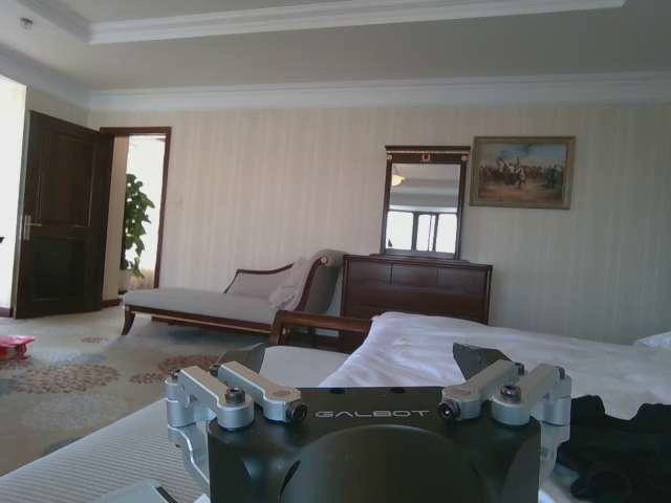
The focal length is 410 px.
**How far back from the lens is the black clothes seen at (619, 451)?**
It's 0.461 meters away.

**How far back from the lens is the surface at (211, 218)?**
It's 4.213 meters away.

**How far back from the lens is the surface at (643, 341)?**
It's 1.712 meters away.

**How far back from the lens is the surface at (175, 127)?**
It's 4.337 meters away.

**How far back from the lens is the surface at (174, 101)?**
It's 4.344 meters away.

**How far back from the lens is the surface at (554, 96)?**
It's 3.422 meters away.

